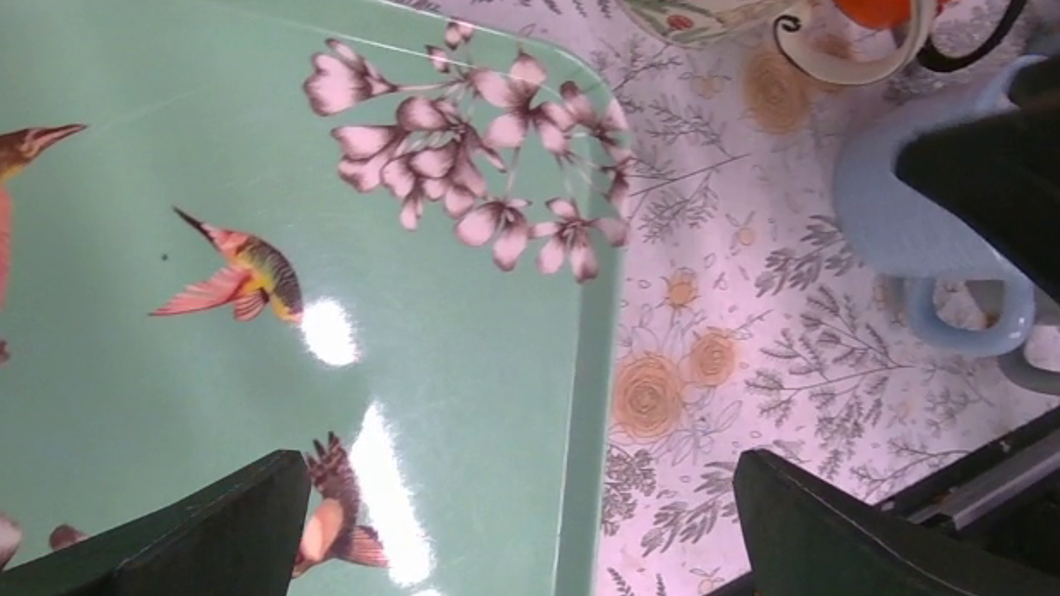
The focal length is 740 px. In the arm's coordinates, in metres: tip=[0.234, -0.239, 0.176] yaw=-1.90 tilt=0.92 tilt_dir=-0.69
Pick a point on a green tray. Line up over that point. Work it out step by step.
Green tray: at (413, 351)
Where the gripper would land: (360, 399)
Gap right in the picture ≈ 0.021 m
Gap up in the picture ≈ 0.019 m
Picture right, in the arm's axes = (cos(yaw), sin(yaw)) = (cos(-1.90), sin(-1.90)) = (-0.323, -0.946)
Picture up, in the arm's axes = (-sin(yaw), cos(yaw)) = (0.946, -0.323)
Move = gap right * picture right + gap up * picture up = 0.021 * (-0.323, -0.946) + 0.019 * (0.946, -0.323) = (0.011, -0.026) m
New position = tip + move = (0.234, -0.239) + (0.011, -0.026) = (0.245, -0.265) m
Distance to move = sqrt(0.011^2 + (-0.026)^2) = 0.028 m
Lined up already (within 0.02 m)? 0.028 >= 0.02, so no
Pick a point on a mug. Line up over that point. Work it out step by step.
Mug: at (914, 243)
Where the gripper would land: (360, 399)
Gap right in the picture ≈ 0.260 m
Gap up in the picture ≈ 0.072 m
Picture right, in the arm's axes = (cos(yaw), sin(yaw)) = (cos(-1.90), sin(-1.90)) = (-0.323, -0.946)
Picture up, in the arm's axes = (-sin(yaw), cos(yaw)) = (0.946, -0.323)
Move = gap right * picture right + gap up * picture up = 0.260 * (-0.323, -0.946) + 0.072 * (0.946, -0.323) = (-0.016, -0.269) m
New position = tip + move = (0.234, -0.239) + (-0.016, -0.269) = (0.218, -0.508) m
Distance to move = sqrt((-0.016)^2 + (-0.269)^2) = 0.269 m
Lined up already (within 0.02 m)? 0.269 >= 0.02, so no
